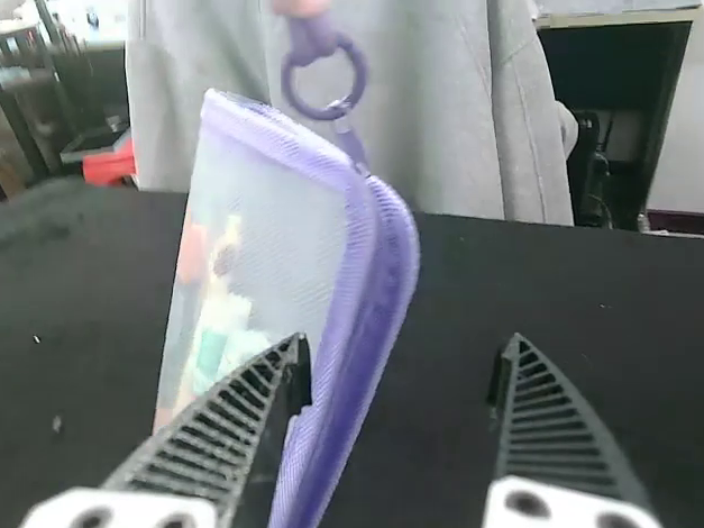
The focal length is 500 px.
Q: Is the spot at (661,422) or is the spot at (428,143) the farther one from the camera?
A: Looks like the spot at (428,143).
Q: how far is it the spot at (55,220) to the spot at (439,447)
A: They're about 48 cm apart.
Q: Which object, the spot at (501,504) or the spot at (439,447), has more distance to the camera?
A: Farther: the spot at (439,447)
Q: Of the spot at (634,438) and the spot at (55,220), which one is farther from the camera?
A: The spot at (55,220), I'd say.
